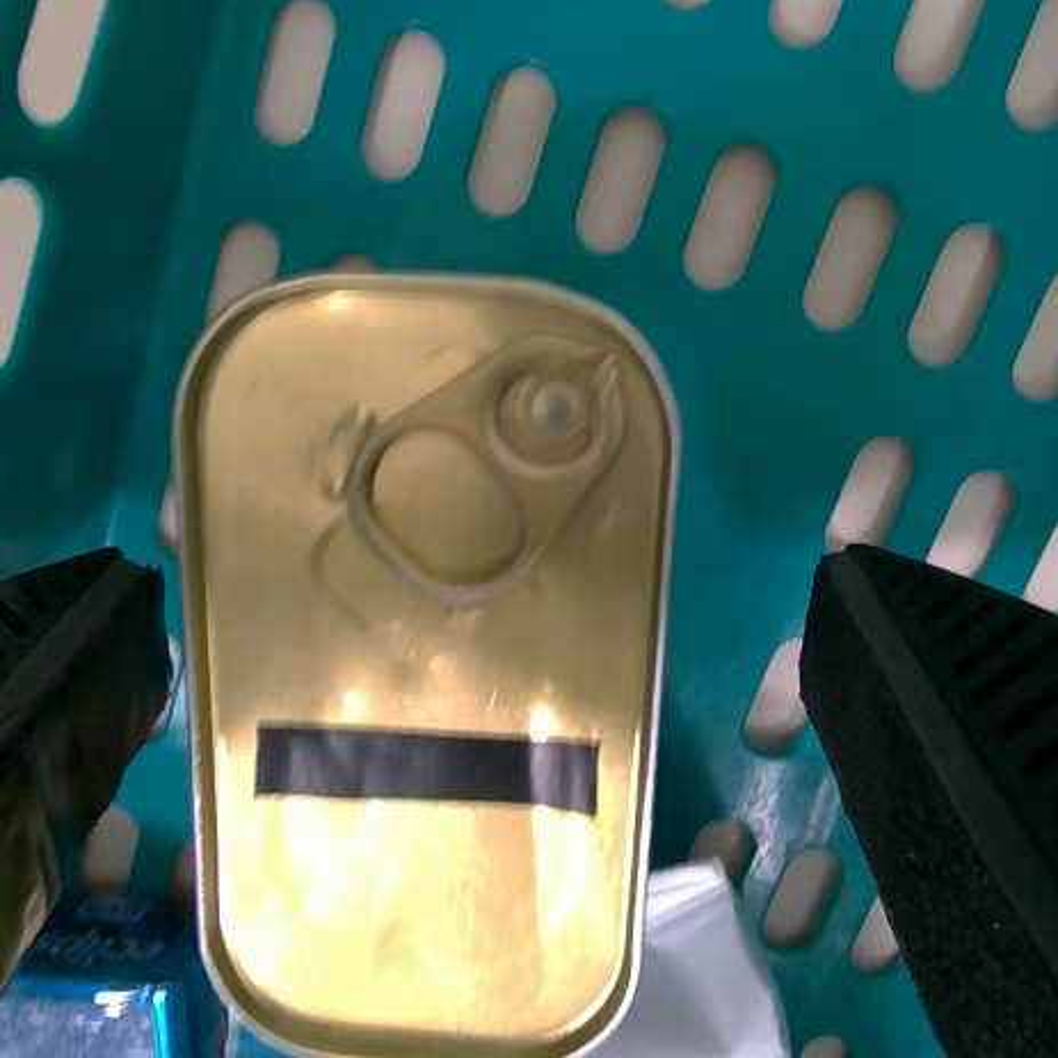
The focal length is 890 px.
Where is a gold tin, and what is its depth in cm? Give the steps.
Position in the image: (428, 462)
Edge pixels: (190, 664), (659, 664)
Size in the image = 659 − 190 = 469 px
Actual size ≈ 5.5 cm
Distance = focal length × actual size ÷ size in the image = 890 × 5.5 ÷ 469 = 10.4 cm
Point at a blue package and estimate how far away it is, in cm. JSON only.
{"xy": [108, 983], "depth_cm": 15.2}
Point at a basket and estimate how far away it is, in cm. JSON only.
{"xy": [931, 225], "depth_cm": 14.0}
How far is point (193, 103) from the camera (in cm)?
13.7
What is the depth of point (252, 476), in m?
0.100
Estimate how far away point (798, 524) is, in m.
0.151
